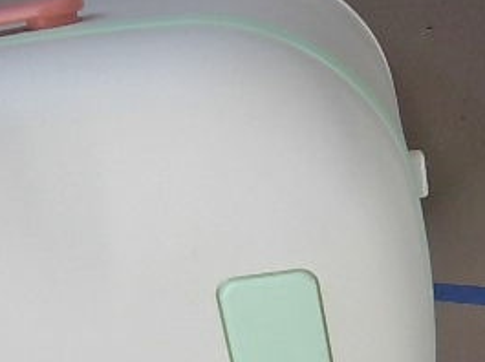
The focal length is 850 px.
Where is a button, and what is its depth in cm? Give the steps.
Pixel: (273, 313)
Opposite edges: (230, 358), (328, 340)
Size in pixels = sqrt((328 - 230)^2 + (358 - 340)^2) = 100 px
Actual size: about 2.5 cm
Distance = focal length * actual size / size in pixels = 850 * 2.5 / 100 = 21.2 cm
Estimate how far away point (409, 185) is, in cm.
22.2
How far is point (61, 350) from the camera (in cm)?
21.8
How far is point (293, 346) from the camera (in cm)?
21.4
